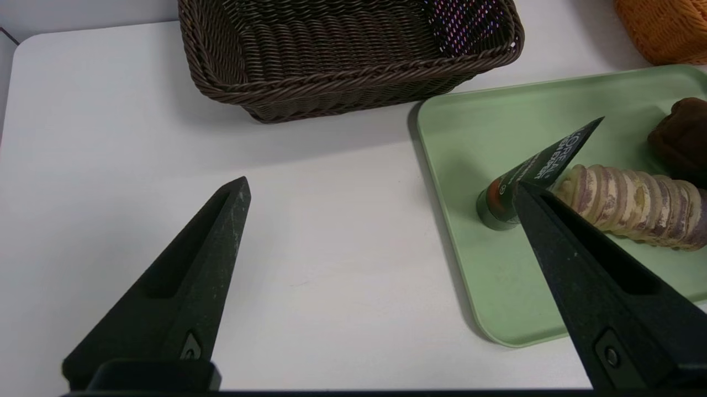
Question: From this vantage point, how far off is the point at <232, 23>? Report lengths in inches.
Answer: Somewhere near 15.6 inches.

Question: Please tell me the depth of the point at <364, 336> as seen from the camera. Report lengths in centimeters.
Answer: About 31.6 centimeters from the camera.

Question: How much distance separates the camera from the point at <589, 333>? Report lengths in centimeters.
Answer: It's about 8.5 centimeters away.

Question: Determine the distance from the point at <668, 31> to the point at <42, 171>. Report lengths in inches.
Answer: Straight line: 27.5 inches.

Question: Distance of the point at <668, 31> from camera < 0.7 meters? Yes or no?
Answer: yes

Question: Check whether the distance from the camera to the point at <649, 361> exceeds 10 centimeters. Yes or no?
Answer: no

